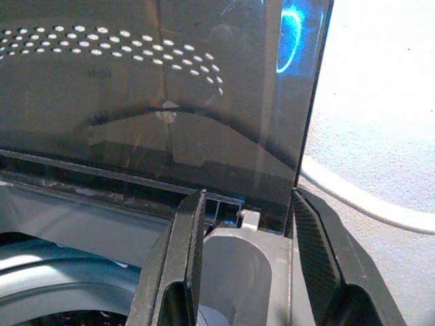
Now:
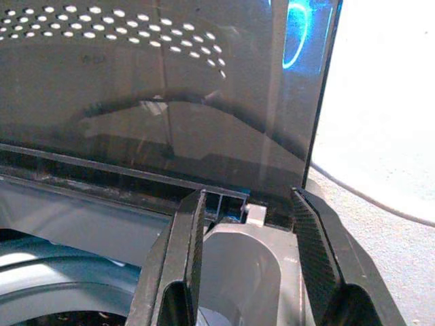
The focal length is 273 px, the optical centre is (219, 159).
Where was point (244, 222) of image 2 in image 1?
[239, 226]
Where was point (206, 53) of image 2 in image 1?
[205, 72]
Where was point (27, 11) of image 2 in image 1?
[38, 30]
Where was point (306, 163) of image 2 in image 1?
[296, 174]
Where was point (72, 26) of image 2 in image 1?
[80, 43]
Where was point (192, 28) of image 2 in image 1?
[192, 48]
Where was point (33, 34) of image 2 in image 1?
[43, 50]
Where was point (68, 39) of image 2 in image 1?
[76, 55]
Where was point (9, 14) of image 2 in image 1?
[21, 32]
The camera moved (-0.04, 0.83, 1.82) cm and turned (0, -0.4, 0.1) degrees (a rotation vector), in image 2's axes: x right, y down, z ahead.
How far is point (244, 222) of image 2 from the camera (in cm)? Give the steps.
Same point in image 1: (239, 226)
Lens distortion: small
Without the rotation = (239, 226) rotated by (0, 0.4, -0.1) degrees = (241, 226)
Shift in y = 226 - 222 = 4 px, too small to triangulate
Depth ~ 17.4 cm
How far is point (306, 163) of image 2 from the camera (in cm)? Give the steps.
Same point in image 1: (296, 174)
Lens distortion: small
Without the rotation = (296, 174) rotated by (0, 0.4, -0.1) degrees = (298, 174)
Shift in y = 174 - 163 = 11 px
Pixels from centre = 174 - 159 = 15 px
Depth = (focal length * move down - pixels from centre * move ahead) / shift = (273 * 0.83 - 15 * 1.82) / 11 = (226.59 - 27.3) / 11 = 199.29 / 11 = 18.1 cm
